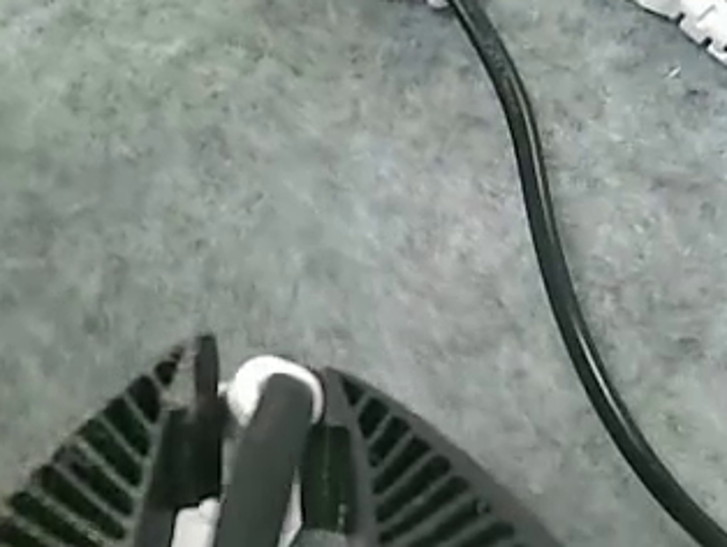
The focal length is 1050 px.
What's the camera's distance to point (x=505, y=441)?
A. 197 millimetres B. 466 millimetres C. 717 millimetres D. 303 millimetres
A
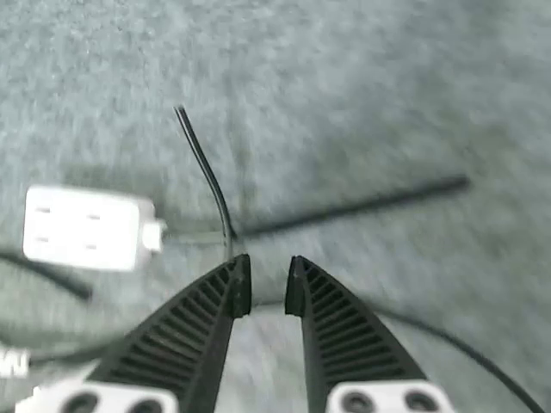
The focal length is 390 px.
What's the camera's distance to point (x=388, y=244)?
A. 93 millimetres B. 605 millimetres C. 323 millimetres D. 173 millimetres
D
